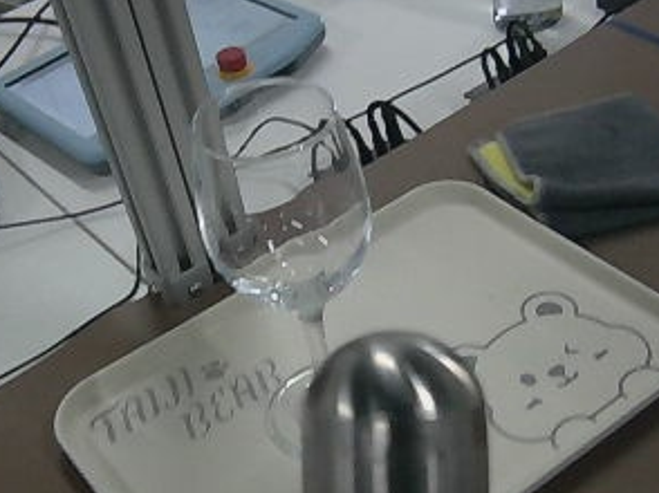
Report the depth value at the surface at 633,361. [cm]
55.8
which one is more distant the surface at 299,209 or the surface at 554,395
surface at 554,395
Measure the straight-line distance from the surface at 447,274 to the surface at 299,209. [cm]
21.4
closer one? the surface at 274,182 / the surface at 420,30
surface at 274,182
